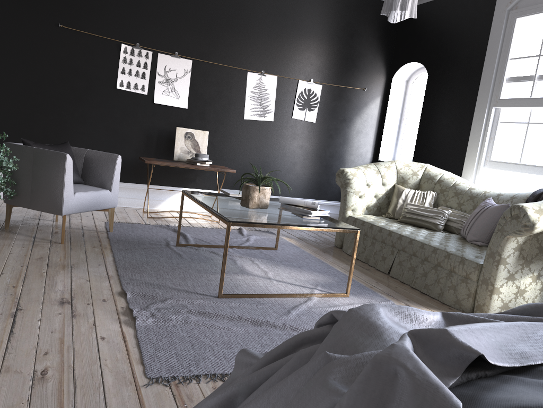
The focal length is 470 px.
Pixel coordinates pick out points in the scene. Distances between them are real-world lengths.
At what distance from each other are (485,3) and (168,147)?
4503 mm

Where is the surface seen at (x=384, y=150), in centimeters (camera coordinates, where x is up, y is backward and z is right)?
(103, -776, 187)

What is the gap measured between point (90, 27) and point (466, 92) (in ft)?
15.9

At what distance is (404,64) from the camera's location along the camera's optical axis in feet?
24.0

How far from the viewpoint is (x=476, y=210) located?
462cm

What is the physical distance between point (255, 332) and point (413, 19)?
6.14 meters

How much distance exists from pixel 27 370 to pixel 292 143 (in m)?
5.58

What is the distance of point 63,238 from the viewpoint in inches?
163

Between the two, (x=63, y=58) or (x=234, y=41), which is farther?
(x=234, y=41)

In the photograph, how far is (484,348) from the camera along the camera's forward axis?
3.55 ft

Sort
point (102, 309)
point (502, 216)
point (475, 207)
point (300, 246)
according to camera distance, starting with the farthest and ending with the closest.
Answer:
point (300, 246), point (475, 207), point (502, 216), point (102, 309)

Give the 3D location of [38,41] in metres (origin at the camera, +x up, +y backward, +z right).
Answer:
(2.06, -5.62, -2.78)

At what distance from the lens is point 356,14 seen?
23.6 feet

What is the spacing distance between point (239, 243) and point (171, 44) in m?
2.95

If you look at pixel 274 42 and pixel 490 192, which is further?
pixel 274 42

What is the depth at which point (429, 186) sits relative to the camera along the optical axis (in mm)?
5584

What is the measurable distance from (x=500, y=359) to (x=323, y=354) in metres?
0.40

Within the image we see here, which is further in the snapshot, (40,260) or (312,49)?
(312,49)

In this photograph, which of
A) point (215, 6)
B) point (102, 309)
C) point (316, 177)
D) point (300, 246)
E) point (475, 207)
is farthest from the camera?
point (316, 177)

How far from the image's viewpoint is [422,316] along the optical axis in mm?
1366

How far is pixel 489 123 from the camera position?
5632 mm

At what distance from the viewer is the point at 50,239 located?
13.9ft

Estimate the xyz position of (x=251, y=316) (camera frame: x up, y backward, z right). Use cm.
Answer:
(-65, -298, -13)
